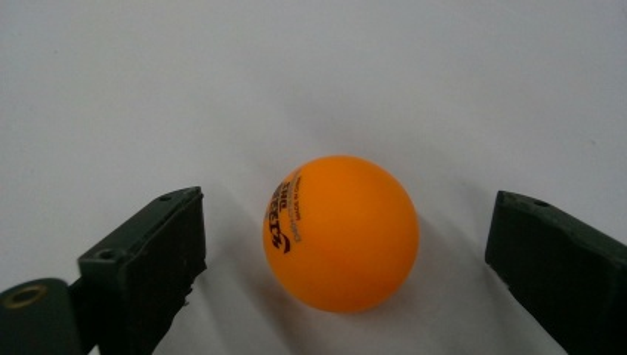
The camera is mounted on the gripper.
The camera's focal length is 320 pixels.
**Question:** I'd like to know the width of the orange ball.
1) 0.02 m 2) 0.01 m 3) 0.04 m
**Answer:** 3

